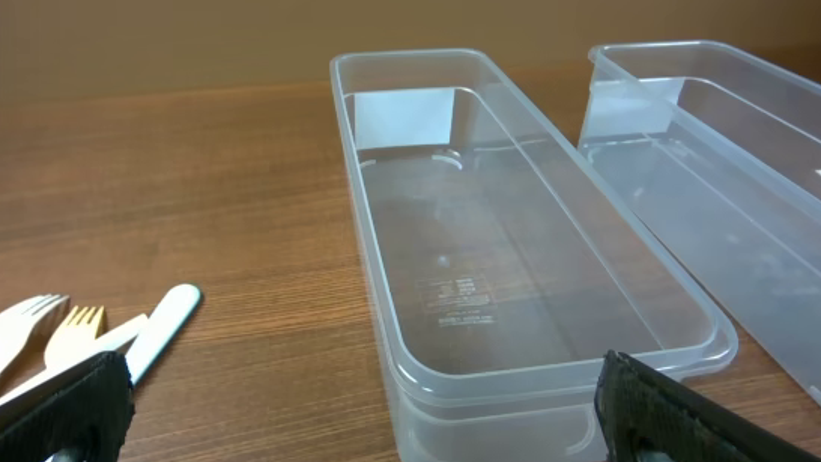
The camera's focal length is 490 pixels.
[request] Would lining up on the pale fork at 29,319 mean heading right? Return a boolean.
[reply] False
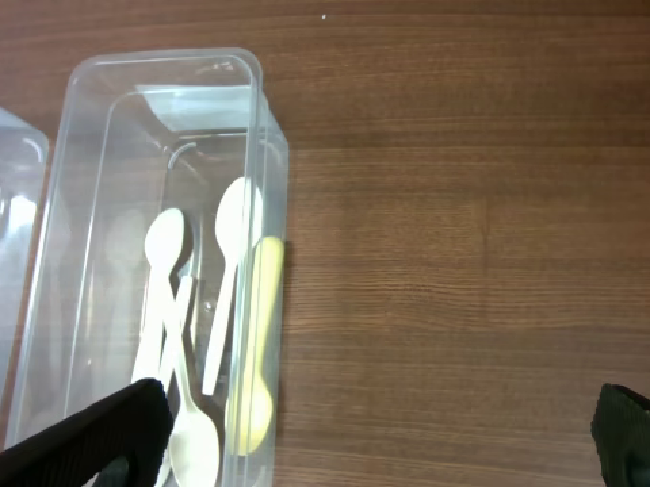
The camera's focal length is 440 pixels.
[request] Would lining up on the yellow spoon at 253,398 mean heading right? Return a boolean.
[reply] False
